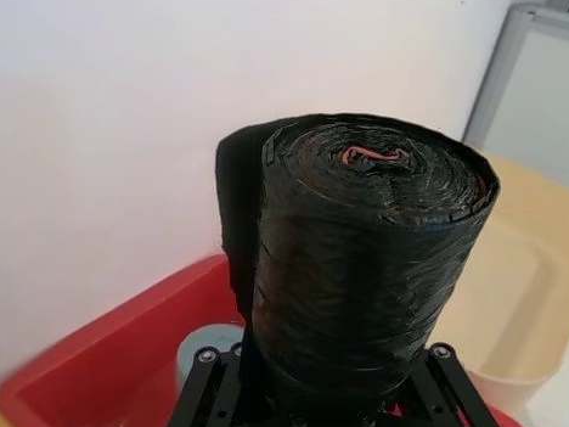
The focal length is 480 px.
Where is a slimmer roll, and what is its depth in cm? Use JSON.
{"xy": [377, 203], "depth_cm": 8.5}
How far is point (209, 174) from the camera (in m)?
0.316
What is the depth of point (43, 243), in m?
0.226
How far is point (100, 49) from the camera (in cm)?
20.9
